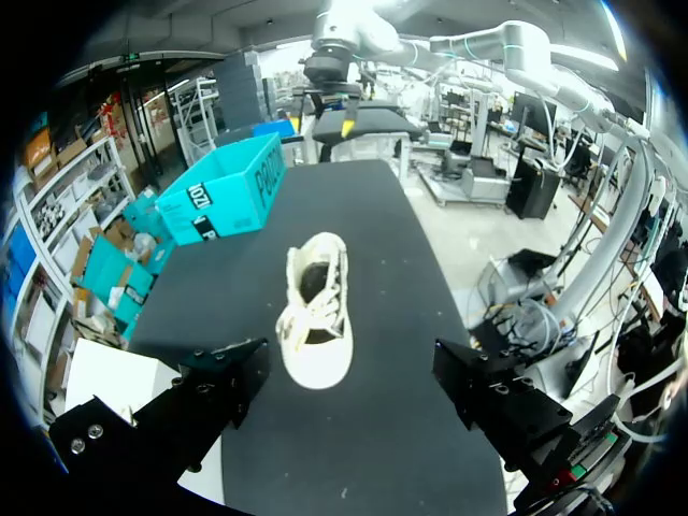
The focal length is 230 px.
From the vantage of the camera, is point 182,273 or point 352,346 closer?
point 352,346

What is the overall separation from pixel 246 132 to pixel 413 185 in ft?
5.382

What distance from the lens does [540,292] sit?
34.73 inches

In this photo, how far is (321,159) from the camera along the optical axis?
1.401 metres

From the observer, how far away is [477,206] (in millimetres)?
1900

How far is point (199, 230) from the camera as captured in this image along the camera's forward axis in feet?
1.603

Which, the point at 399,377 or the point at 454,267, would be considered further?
the point at 454,267

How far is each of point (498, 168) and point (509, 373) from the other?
7.778 ft

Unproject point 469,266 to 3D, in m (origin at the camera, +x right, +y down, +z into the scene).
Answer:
(0.800, 0.011, 1.381)

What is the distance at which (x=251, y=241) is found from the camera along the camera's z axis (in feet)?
1.622

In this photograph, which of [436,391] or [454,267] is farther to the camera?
[454,267]

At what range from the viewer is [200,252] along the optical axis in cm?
48.1

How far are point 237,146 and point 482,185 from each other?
1936mm

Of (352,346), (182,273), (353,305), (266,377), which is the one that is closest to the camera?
(266,377)

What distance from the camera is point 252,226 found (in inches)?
20.16

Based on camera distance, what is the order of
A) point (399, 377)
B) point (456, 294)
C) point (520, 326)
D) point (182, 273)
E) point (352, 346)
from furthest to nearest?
point (456, 294), point (520, 326), point (182, 273), point (352, 346), point (399, 377)

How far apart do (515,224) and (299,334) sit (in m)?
2.246

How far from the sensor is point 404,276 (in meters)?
0.402

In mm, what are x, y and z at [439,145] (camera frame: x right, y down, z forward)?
(1268, -1690, 2746)

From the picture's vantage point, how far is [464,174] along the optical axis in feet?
5.853

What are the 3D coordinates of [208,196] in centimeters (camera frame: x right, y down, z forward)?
(-32.4, -15.6, 43.0)

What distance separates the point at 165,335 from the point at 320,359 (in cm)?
32.7
